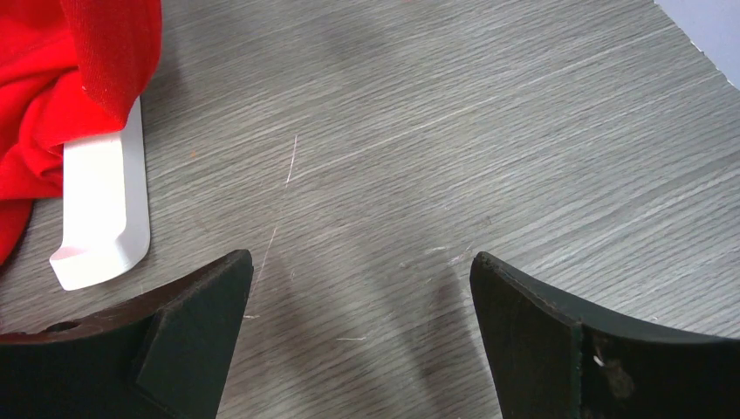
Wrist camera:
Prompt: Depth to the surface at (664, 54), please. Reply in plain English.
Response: The surface at (664, 54) is at a depth of 21.6 cm.

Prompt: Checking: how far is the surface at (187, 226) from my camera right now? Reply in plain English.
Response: In this image, the depth of the surface at (187, 226) is roughly 18.8 cm.

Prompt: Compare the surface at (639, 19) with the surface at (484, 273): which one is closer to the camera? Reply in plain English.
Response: Of the surface at (639, 19) and the surface at (484, 273), the lower depth value goes to the surface at (484, 273).

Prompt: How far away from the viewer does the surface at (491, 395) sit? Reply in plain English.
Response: The surface at (491, 395) appears at a camera distance of 15.8 cm.

